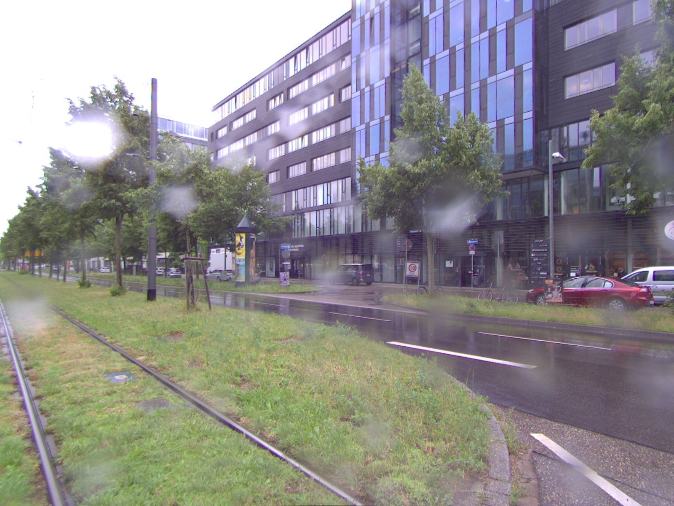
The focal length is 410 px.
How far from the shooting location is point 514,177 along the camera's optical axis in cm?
3201

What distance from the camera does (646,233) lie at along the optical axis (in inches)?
1155

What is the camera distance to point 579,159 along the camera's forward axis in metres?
13.4

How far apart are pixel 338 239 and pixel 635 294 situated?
107ft

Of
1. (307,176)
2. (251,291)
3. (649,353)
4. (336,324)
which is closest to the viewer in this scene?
(336,324)

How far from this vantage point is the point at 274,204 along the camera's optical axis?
116 feet

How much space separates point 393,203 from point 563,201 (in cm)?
1543

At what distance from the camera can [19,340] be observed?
816cm

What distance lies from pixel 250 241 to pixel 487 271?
18407 mm

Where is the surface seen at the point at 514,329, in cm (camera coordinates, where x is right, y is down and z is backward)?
(569, 235, -1339)

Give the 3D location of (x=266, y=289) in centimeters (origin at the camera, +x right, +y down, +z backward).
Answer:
(-450, 221, -2651)

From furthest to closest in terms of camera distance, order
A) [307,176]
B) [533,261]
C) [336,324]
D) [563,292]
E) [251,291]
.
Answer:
[307,176]
[533,261]
[251,291]
[563,292]
[336,324]

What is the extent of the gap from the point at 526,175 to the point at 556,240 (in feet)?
16.7

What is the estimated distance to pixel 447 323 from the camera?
50.2 feet

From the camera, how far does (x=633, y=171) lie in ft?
43.5

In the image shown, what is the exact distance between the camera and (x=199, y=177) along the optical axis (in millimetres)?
12751

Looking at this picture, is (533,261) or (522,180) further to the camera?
(522,180)

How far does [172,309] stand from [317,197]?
123 feet

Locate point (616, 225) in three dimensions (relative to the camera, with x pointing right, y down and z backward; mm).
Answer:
(17140, -1624, -25785)

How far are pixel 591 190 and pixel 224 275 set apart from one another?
107ft

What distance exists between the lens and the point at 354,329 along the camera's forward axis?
8.11 m

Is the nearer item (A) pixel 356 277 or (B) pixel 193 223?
(B) pixel 193 223

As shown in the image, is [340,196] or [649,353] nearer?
[649,353]
